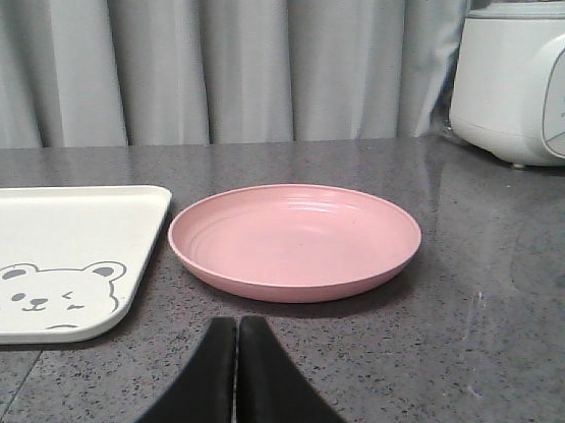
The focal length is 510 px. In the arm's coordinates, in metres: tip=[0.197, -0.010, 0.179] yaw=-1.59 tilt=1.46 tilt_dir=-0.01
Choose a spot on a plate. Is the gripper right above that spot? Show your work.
Plate: pixel (295, 239)
Going straight down, the gripper lands: below the image
Offset right in the image: about 0.047 m
Offset up in the image: about 0.290 m
Image right, in the arm's axes = (cos(yaw), sin(yaw)) = (cos(-1.59), sin(-1.59)) = (-0.019, -1.000)
Image up, in the arm's axes = (-sin(yaw), cos(yaw)) = (1.000, -0.019)
Move = offset right * image right + offset up * image up = 0.047 * (-0.019, -1.000) + 0.290 * (1.000, -0.019) = (0.289, -0.053) m
Goal = tip + move = (0.197, -0.010) + (0.289, -0.053) = (0.486, -0.063) m
Length of the move = sqrt(0.289^2 + (-0.053)^2) = 0.294 m
Lined up (within 0.02 m)? 0.294 >= 0.02, so no
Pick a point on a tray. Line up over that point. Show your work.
Tray: pixel (25, 259)
Going straight down, the gripper lands: below the image
Offset right in the image: about -0.179 m
Offset up in the image: about 0.272 m
Image right, in the arm's axes = (cos(yaw), sin(yaw)) = (cos(-1.59), sin(-1.59)) = (-0.019, -1.000)
Image up, in the arm's axes = (-sin(yaw), cos(yaw)) = (1.000, -0.019)
Move = offset right * image right + offset up * image up = -0.179 * (-0.019, -1.000) + 0.272 * (1.000, -0.019) = (0.275, 0.174) m
Goal = tip + move = (0.197, -0.010) + (0.275, 0.174) = (0.472, 0.164) m
Length of the move = sqrt(0.275^2 + 0.174^2) = 0.325 m
Lined up to begin with (within 0.02 m)? 0.325 >= 0.02, so no
